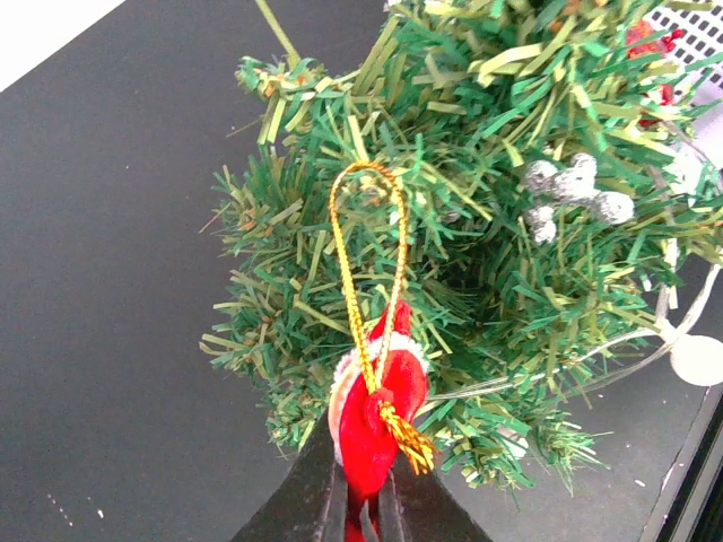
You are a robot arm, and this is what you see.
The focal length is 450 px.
The camera is separated from the spot at (590, 72) by nine centimetres.
Between the spot at (220, 254) and the spot at (513, 515), the one that comes first in depth is the spot at (513, 515).
Along the camera's viewing axis, the spot at (480, 88) is ten centimetres out.
As far as I can tell, the spot at (482, 453) is fifteen centimetres from the camera.
In camera coordinates, the spot at (424, 197) has a depth of ten centimetres.
A string stretched from the spot at (220, 254) to the spot at (482, 453) would measure twenty-nine centimetres.
The distance separating the spot at (480, 88) and the spot at (276, 353) is roughly nine centimetres.
The picture puts the spot at (276, 353) at a depth of thirteen centimetres.
